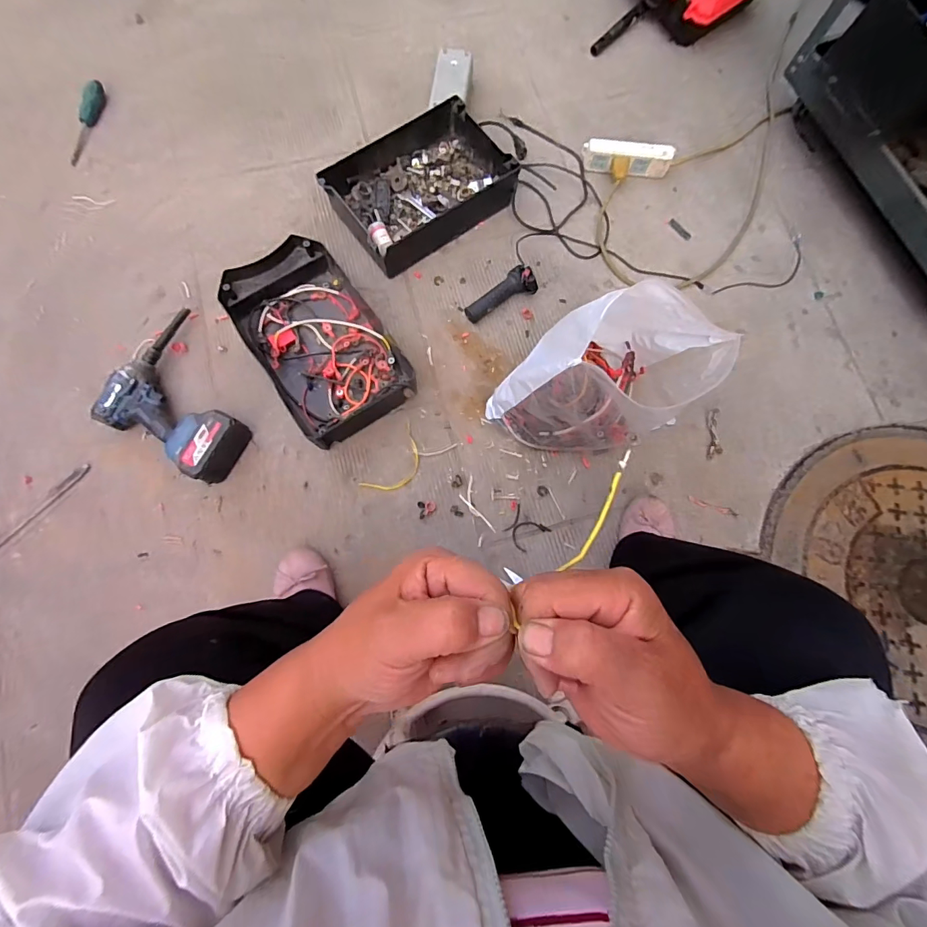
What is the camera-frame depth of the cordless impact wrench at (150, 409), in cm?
77.9
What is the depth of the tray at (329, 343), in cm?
81.2
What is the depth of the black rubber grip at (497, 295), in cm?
84.3
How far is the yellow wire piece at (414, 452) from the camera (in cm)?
79.7
